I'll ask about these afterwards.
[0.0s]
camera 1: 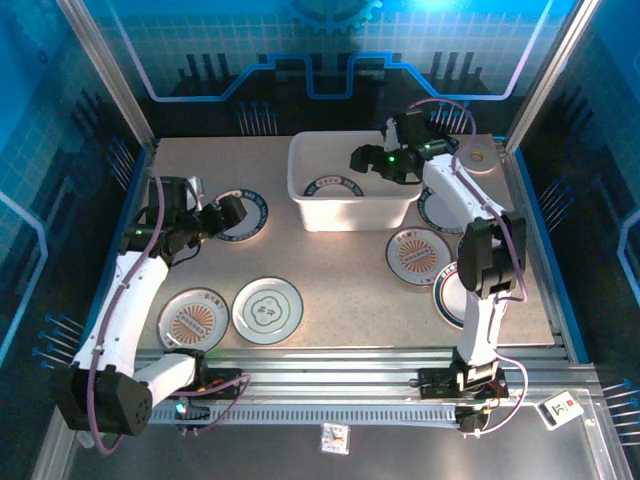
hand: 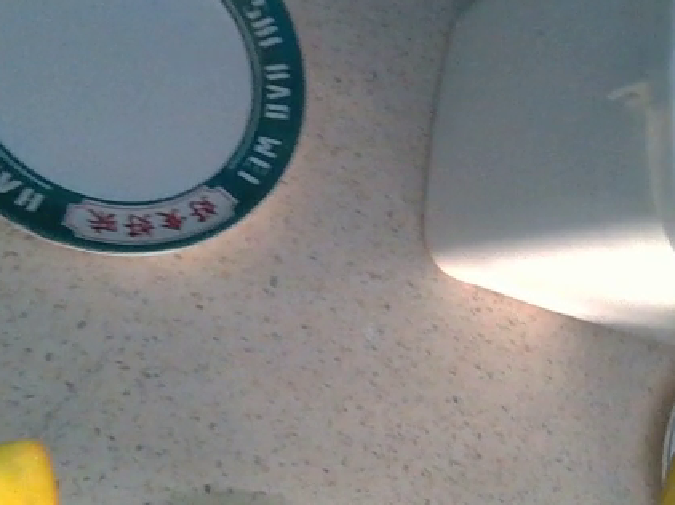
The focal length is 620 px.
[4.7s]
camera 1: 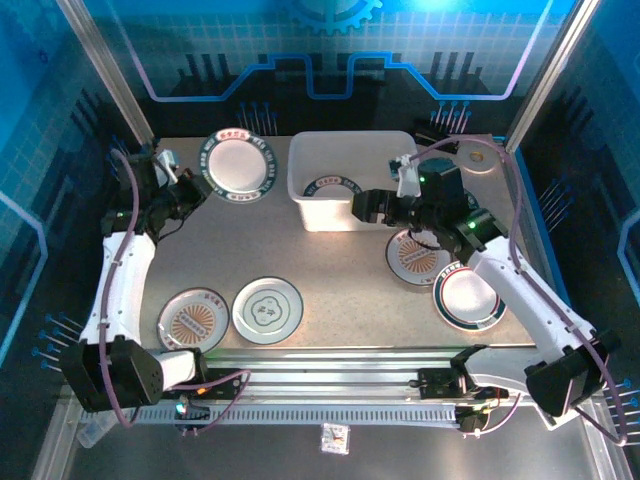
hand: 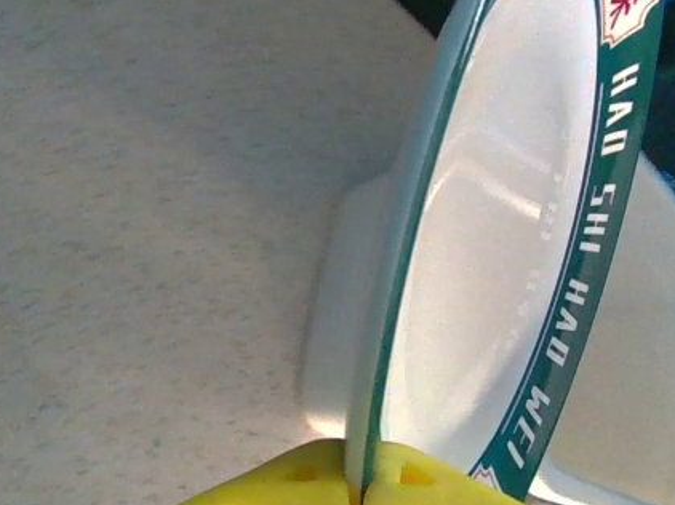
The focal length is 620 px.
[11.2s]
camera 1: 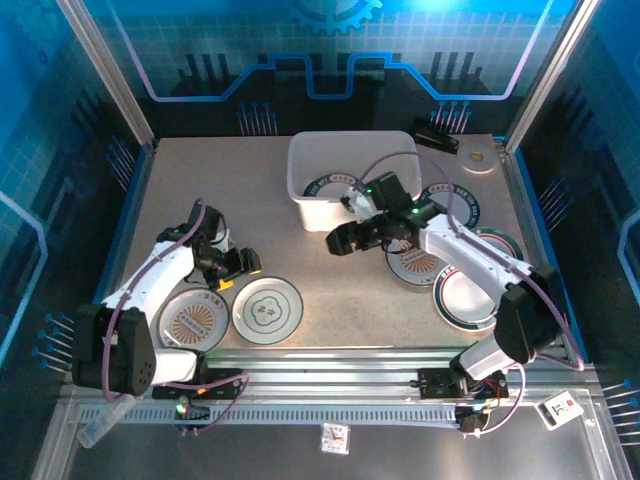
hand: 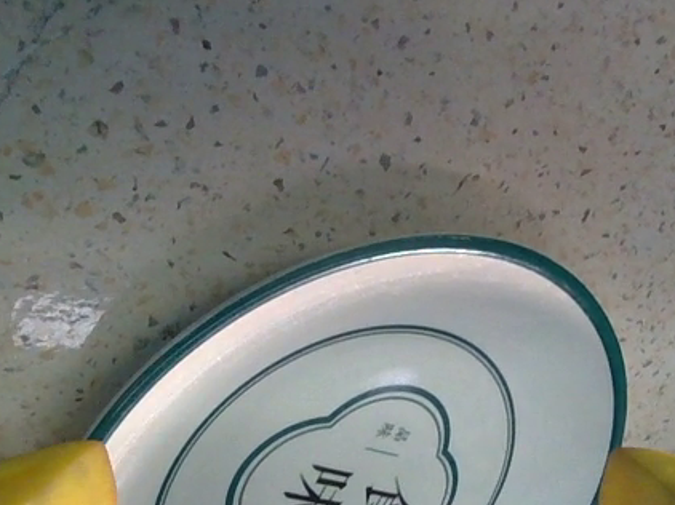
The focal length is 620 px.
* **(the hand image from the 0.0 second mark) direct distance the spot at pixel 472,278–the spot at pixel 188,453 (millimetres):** 186
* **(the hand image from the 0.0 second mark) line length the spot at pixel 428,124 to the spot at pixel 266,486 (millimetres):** 230
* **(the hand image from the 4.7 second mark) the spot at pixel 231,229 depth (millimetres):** 389
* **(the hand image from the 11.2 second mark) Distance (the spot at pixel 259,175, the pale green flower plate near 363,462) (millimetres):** 92
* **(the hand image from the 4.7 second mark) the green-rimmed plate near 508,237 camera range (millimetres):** 187
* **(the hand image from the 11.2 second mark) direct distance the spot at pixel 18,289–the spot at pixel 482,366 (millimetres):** 127
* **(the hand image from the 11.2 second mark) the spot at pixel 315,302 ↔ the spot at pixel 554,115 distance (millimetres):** 85
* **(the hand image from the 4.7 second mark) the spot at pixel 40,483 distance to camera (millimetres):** 293
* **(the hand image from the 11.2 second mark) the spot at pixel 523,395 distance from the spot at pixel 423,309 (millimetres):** 59
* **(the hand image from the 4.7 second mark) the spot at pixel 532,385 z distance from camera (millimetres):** 198
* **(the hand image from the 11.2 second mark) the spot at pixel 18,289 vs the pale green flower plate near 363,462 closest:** spot at pixel 18,289
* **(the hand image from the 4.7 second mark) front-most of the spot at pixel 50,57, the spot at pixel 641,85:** spot at pixel 641,85
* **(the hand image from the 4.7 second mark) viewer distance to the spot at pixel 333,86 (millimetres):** 473
